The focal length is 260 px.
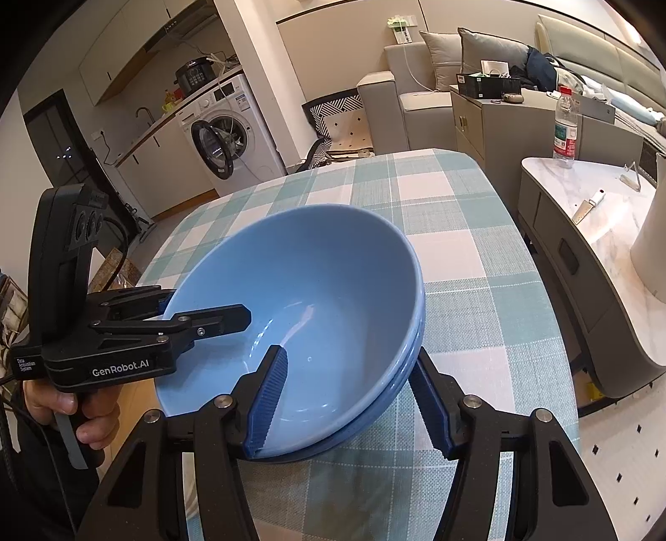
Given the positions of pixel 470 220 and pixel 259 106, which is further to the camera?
pixel 259 106

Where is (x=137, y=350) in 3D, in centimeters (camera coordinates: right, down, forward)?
(-9.6, 3.6, 9.3)

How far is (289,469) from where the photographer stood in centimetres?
15.1

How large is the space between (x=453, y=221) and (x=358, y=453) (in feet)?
0.854

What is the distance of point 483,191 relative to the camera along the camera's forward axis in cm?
30.1

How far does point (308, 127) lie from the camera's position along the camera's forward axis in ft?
5.819

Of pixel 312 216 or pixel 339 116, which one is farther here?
pixel 339 116

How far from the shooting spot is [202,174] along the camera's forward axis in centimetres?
185.5

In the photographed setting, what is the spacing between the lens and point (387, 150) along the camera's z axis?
124.7 centimetres

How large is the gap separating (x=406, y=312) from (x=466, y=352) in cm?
9.2

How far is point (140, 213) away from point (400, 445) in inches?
119.42

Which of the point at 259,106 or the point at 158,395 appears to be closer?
the point at 158,395

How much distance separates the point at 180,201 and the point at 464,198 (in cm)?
250.6

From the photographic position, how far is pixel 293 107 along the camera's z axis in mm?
1529

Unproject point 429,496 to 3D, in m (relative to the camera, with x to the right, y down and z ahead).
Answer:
(0.061, 0.147, 0.110)

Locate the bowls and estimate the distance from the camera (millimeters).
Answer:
[300,308], 199 millimeters

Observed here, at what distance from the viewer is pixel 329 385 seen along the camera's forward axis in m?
0.152

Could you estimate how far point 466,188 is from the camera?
1.032 feet
